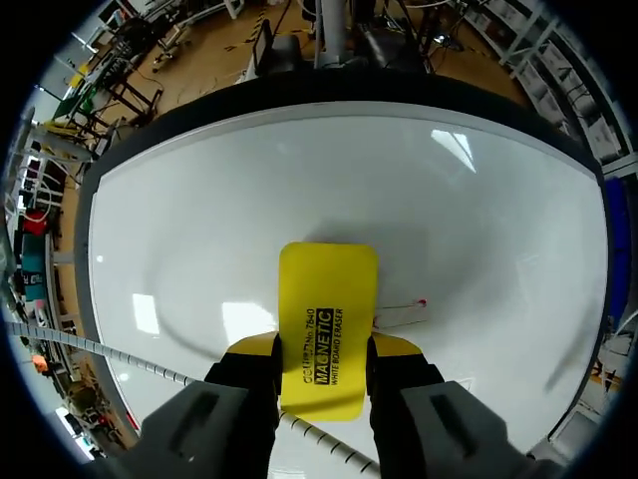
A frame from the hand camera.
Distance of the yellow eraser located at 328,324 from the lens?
8.9 cm
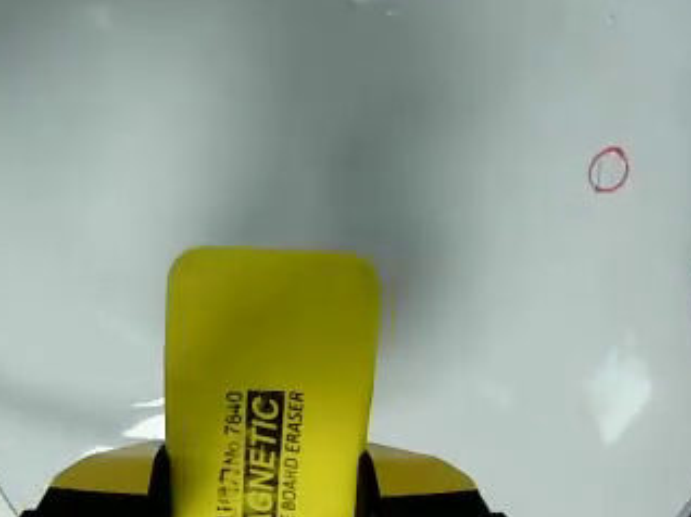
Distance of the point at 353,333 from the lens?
9.8 cm
